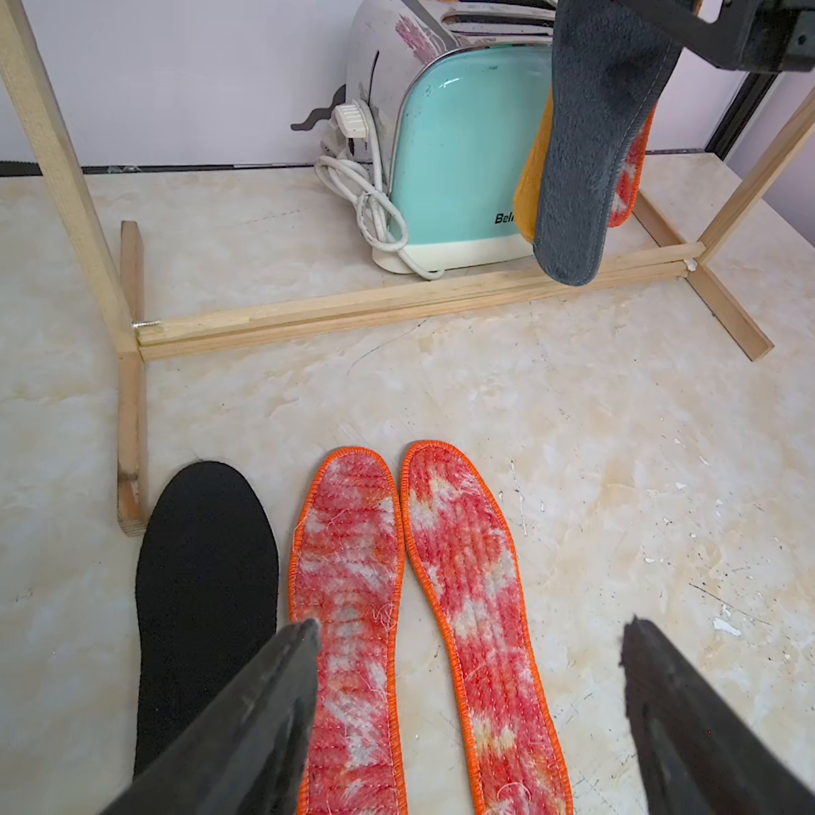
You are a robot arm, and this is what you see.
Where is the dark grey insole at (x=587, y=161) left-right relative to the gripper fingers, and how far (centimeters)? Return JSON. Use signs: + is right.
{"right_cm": 8.7}
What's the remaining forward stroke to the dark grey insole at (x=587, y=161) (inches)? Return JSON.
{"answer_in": 11.3}
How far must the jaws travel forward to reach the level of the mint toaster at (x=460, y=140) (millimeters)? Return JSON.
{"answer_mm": 365}
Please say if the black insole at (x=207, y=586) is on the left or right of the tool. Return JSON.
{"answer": "left"}
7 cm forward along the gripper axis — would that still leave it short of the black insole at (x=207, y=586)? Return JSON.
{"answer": true}
